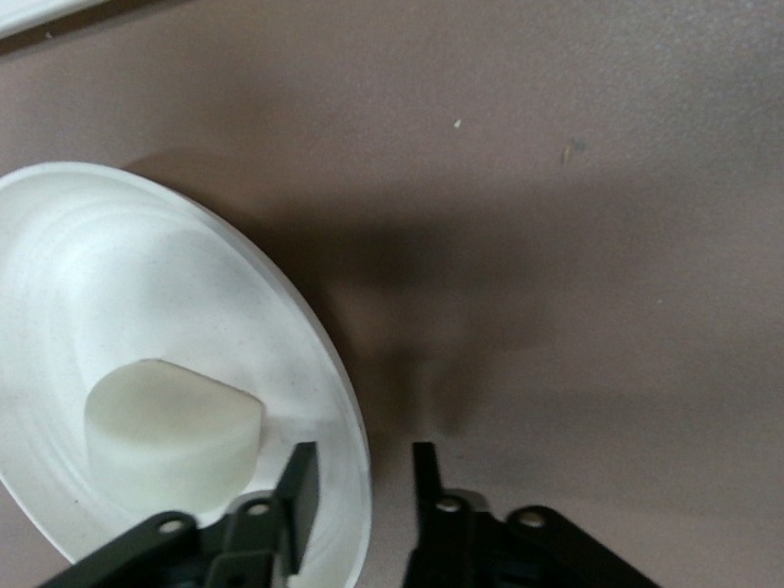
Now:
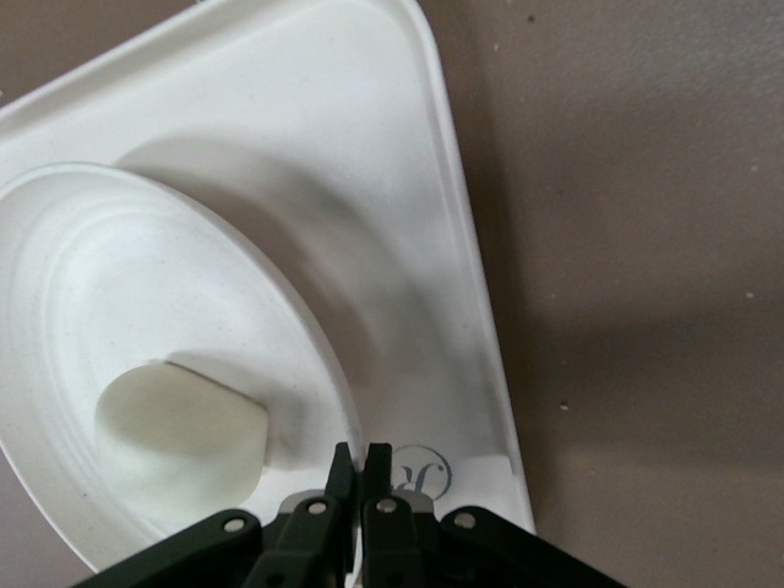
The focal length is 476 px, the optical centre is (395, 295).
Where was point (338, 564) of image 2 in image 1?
on the gripper
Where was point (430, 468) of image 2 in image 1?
out of view
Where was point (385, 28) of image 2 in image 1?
out of view
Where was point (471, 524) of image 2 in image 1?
on the gripper
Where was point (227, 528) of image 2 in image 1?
on the gripper
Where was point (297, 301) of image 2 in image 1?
moved
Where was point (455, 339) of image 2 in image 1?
out of view
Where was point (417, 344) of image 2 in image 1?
out of view
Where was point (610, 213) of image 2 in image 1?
out of view
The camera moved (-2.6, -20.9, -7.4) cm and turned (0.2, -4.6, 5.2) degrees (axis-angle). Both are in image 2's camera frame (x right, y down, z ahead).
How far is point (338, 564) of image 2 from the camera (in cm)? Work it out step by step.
In image 1: it moves with the camera, so can't triangulate
Depth by eye ~ 11.6 cm
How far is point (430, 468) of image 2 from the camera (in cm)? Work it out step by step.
In image 1: out of view, so can't triangulate
Depth by eye ~ 17.9 cm
